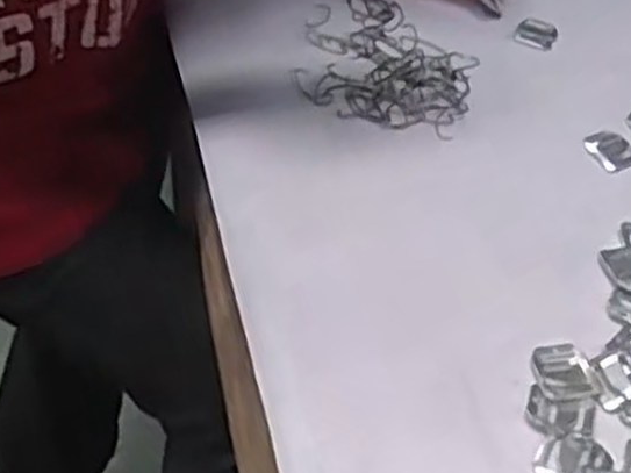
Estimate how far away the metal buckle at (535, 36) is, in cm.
72.6
